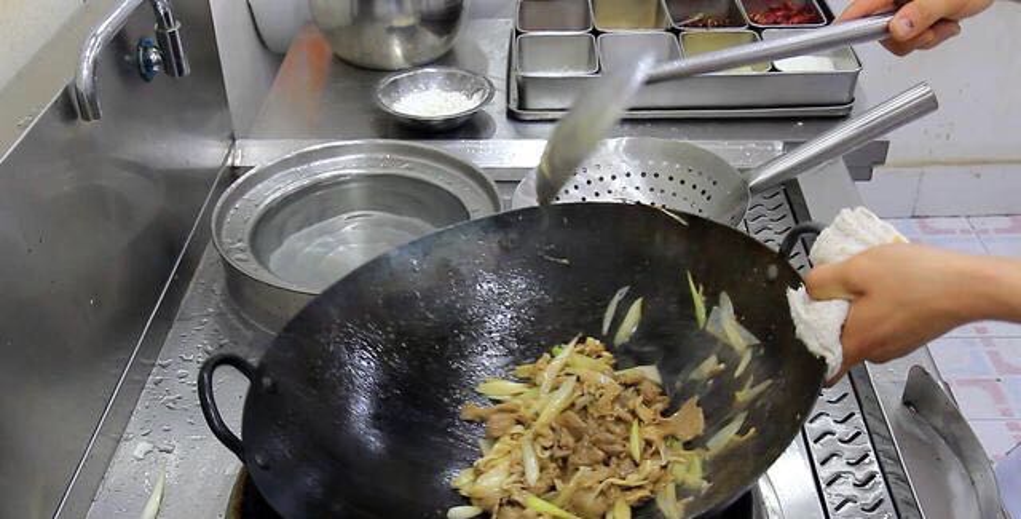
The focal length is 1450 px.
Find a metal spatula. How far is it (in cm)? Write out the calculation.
Position in the image: (629, 85)
Edge pixels: (543, 152), (890, 15)
Size in the image = sqrt((890 - 543)^2 + (152 - 15)^2) = 373 px
True size ≈ 27.5 cm
Depth = focal length * true size / size in the image = 1450 * 27.5 / 373 = 106.9 cm
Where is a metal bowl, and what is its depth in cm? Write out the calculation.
Position in the image: (334, 217)
Edge pixels: (225, 259), (474, 166)
Size in the image = sqrt((474 - 225)^2 + (259 - 166)^2) = 266 px
True size ≈ 24.3 cm
Depth = focal length * true size / size in the image = 1450 * 24.3 / 266 = 132.5 cm
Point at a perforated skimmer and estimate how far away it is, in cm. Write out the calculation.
Position in the image: (713, 173)
Edge pixels: (516, 205), (937, 106)
Size in the image = sqrt((937 - 516)^2 + (205 - 106)^2) = 432 px
True size ≈ 39.4 cm
Depth = focal length * true size / size in the image = 1450 * 39.4 / 432 = 132.2 cm
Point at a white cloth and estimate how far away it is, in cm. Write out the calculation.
Position in the image: (835, 312)
Edge pixels: (809, 350), (863, 208)
Size in the image = sqrt((863 - 809)^2 + (350 - 208)^2) = 152 px
True size ≈ 10.9 cm
Depth = focal length * true size / size in the image = 1450 * 10.9 / 152 = 104.0 cm
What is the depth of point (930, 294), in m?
1.000
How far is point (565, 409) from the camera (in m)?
1.097
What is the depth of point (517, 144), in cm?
144.1
